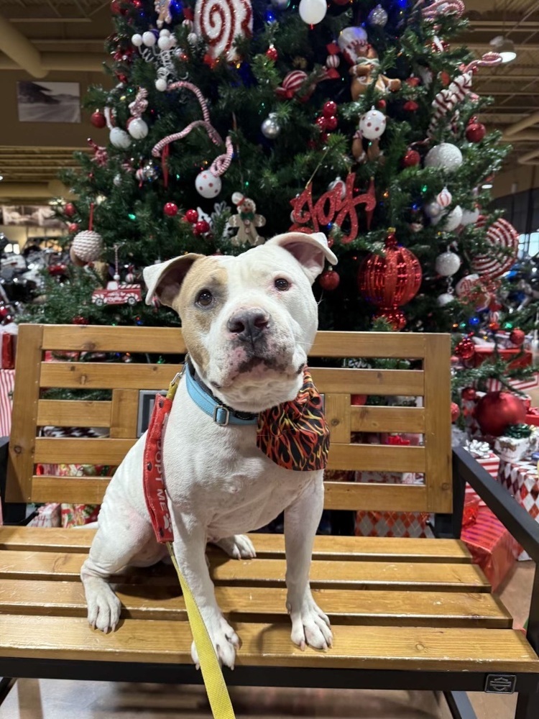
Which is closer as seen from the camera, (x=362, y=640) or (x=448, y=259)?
(x=362, y=640)

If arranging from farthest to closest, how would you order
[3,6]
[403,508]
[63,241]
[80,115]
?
[80,115] > [3,6] > [63,241] > [403,508]

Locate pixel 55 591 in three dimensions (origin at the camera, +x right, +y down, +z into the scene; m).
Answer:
(-0.49, 0.54, 1.12)

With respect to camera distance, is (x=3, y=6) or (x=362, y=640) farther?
(x=3, y=6)

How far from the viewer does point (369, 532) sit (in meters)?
2.00

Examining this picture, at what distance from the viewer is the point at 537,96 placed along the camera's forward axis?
26.4ft

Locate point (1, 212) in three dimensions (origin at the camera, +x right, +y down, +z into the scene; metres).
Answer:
(-7.54, -4.14, 13.62)

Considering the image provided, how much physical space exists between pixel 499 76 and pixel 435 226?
6.20 m

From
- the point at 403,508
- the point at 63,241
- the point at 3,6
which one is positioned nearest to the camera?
the point at 403,508

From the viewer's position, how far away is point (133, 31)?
2.10 meters

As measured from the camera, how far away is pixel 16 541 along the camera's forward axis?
4.32ft

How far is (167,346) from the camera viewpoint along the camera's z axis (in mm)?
1499

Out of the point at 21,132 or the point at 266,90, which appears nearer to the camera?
the point at 266,90

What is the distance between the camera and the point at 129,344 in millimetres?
1503

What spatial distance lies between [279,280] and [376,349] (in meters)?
0.75

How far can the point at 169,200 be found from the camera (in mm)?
2082

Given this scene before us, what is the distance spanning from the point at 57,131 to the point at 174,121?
208 inches

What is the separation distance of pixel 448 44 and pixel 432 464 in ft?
6.54

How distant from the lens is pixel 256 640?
975mm

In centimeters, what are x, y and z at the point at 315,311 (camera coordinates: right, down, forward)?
(8, -8, 85)

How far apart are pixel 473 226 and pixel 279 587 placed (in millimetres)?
1929

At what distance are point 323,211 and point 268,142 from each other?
49 cm

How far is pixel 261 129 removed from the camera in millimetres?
1983
